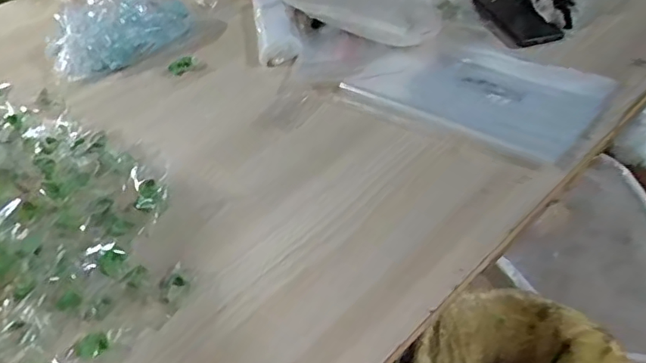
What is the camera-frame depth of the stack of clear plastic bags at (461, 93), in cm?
72.6
